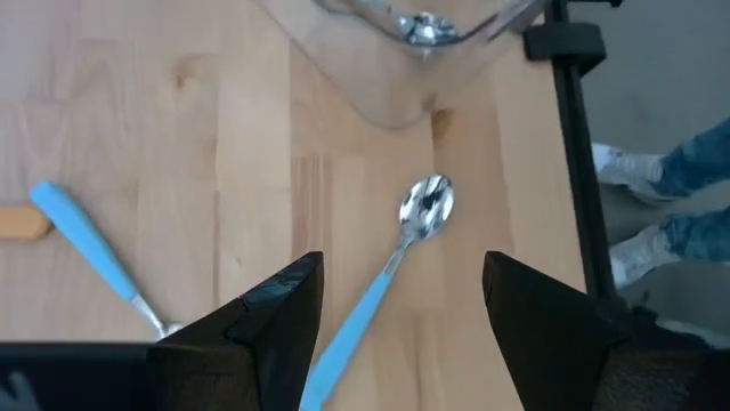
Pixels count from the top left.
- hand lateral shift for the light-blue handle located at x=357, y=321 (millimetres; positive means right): -17
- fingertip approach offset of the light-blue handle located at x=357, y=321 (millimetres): 84
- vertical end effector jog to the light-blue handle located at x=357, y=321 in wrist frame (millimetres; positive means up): -80
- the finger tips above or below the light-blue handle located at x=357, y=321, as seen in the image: above
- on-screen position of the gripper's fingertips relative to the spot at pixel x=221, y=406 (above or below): above
